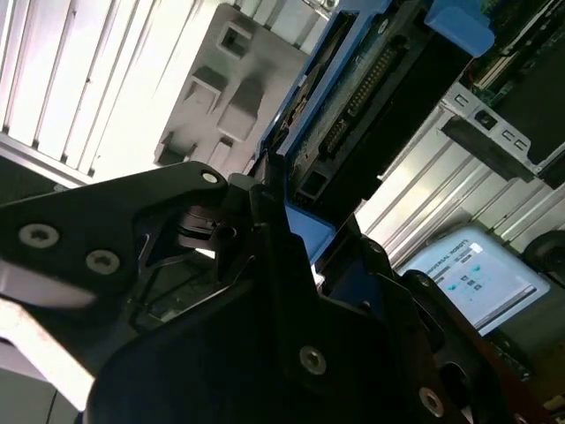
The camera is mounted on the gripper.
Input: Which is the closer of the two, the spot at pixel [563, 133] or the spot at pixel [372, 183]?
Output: The spot at pixel [372, 183]
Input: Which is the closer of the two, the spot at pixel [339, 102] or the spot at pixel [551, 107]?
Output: The spot at pixel [339, 102]
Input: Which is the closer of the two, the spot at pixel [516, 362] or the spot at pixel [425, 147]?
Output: The spot at pixel [425, 147]
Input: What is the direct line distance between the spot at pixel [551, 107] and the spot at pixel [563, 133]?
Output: 5.1 cm
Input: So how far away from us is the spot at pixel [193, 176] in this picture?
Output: 10.5 cm
